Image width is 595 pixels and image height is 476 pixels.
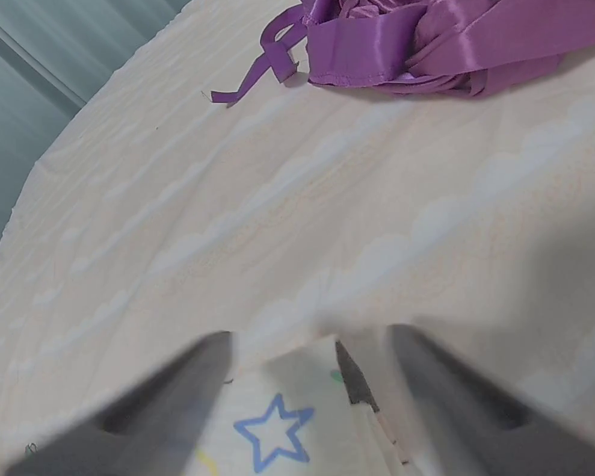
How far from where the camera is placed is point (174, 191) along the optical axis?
0.817 feet

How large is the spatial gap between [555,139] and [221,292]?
177mm

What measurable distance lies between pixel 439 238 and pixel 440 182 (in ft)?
0.09

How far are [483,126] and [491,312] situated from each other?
82 mm

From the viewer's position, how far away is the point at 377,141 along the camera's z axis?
0.504 feet

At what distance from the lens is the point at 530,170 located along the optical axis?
10.5 centimetres

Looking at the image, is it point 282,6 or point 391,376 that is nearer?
point 391,376

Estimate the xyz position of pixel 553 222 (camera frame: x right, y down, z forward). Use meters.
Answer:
(0.093, -0.001, 0.095)

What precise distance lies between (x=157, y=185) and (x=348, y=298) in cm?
22.1

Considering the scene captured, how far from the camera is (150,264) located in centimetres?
22.1

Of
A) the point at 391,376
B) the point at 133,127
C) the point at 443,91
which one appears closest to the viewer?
the point at 391,376

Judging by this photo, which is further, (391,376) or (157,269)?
(157,269)

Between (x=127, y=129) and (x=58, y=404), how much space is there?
375 mm

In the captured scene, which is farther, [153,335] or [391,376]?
[153,335]

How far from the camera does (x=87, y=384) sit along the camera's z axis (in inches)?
8.06

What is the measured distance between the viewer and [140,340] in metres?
0.19

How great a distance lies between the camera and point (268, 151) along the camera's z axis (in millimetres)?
201

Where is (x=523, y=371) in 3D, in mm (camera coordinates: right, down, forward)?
(72, 46, 86)

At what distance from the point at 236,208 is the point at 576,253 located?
0.17 m

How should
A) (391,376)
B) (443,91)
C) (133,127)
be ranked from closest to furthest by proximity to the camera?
(391,376) < (443,91) < (133,127)

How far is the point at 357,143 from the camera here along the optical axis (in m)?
0.16

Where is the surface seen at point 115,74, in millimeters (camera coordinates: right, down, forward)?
(-636, -532, 881)

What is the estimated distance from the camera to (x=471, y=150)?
0.12m
